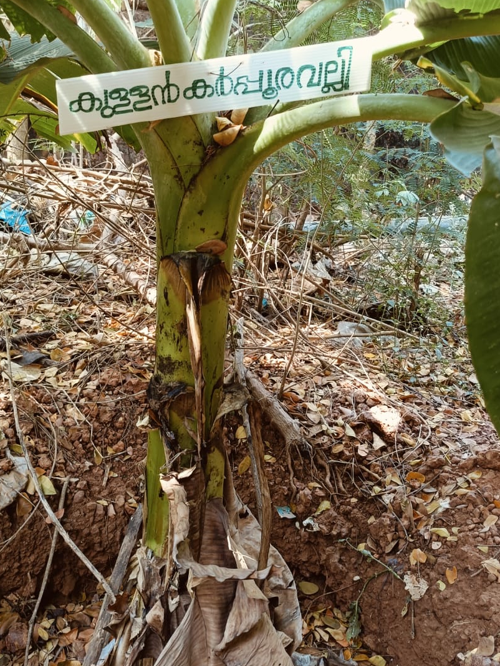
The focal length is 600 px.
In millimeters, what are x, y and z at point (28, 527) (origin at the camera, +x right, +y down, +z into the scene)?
(-542, 470, 1504)

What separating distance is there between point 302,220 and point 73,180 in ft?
2.73

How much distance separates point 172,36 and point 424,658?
136 centimetres

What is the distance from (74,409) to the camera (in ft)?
5.42

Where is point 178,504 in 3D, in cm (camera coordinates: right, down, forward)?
(-12, 28, 102)

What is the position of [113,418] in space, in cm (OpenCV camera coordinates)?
(-37, 23, 166)

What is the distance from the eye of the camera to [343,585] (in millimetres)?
1538

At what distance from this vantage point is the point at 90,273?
2.05 metres

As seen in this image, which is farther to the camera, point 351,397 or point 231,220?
point 351,397

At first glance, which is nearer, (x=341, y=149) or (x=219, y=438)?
(x=219, y=438)

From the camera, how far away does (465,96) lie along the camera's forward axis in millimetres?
814

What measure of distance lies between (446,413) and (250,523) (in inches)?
32.9

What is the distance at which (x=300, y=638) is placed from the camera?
1.24 meters

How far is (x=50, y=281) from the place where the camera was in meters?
2.01

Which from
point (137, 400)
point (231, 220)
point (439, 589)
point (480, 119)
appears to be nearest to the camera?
point (480, 119)

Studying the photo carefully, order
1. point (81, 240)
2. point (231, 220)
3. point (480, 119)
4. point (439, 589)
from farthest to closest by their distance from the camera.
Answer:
point (81, 240) > point (439, 589) > point (231, 220) > point (480, 119)

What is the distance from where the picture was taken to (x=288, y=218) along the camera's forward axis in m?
2.27

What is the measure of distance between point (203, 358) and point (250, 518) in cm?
44

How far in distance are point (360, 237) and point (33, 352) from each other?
124cm

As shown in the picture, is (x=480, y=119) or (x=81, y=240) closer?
(x=480, y=119)

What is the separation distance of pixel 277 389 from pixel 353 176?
80cm

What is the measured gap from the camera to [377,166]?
205 centimetres

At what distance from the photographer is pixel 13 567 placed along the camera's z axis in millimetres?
1507
